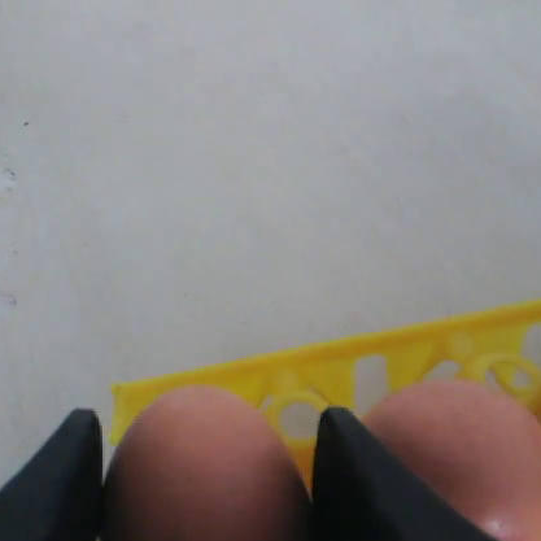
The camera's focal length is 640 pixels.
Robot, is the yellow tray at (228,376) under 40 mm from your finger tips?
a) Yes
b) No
b)
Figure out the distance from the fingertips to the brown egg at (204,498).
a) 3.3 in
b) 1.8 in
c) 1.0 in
c)
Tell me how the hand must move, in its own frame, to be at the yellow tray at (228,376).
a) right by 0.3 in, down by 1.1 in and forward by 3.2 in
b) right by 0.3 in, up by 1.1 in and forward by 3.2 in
a)
